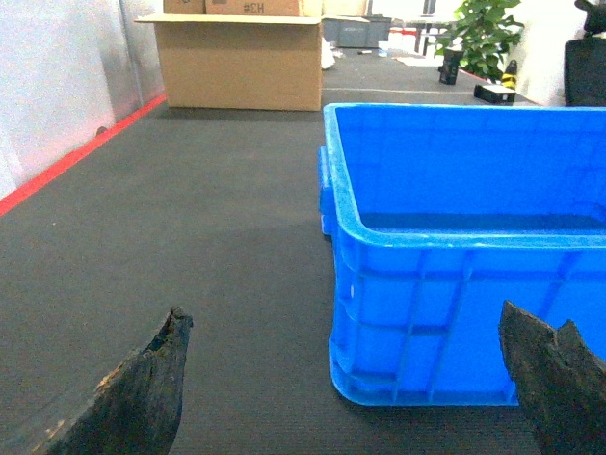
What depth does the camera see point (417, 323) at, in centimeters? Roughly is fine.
approx. 27 cm
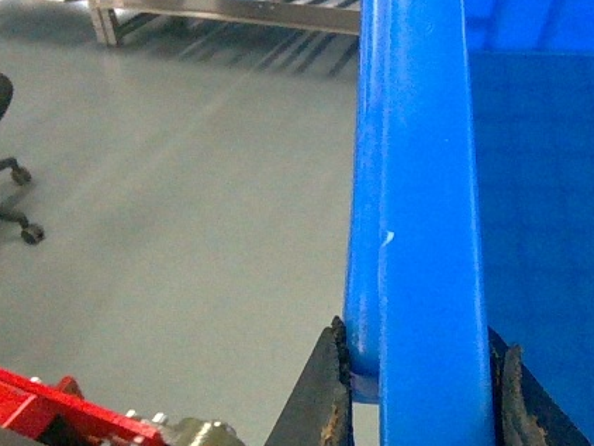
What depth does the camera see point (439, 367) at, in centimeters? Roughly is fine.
approx. 8 cm
